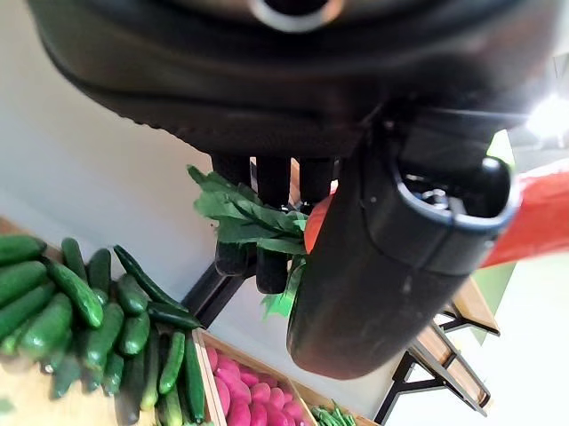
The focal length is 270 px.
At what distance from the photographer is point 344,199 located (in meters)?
0.07

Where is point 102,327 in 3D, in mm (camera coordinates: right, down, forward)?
(-297, 160, 410)

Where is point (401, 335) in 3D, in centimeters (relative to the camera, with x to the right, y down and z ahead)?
(2.8, 3.1, 7.4)

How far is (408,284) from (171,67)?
65mm

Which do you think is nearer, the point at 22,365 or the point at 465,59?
the point at 465,59

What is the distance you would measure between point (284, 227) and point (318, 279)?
4.9 centimetres

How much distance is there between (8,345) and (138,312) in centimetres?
18.9

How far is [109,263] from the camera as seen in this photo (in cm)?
56.1

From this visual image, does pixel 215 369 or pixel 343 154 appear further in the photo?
pixel 215 369

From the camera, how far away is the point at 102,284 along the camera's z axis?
19.71 inches

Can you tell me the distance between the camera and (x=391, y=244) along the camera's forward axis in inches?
2.31

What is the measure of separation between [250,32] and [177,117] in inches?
0.92

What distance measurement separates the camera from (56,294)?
414 millimetres

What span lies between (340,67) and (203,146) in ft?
0.17

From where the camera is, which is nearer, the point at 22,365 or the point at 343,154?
the point at 343,154

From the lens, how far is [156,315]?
1.884 ft

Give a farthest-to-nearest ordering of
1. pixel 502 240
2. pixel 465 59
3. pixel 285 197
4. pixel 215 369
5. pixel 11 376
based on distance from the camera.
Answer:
pixel 215 369 > pixel 11 376 > pixel 285 197 > pixel 502 240 > pixel 465 59

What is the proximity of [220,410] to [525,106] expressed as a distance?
57.2 cm

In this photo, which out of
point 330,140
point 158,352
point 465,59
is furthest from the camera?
point 158,352

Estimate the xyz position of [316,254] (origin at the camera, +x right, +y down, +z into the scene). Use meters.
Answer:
(0.005, 0.009, 0.078)

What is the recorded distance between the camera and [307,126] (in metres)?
0.06

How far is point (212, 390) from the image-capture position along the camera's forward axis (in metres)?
0.49

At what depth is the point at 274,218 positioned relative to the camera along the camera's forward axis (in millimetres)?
124
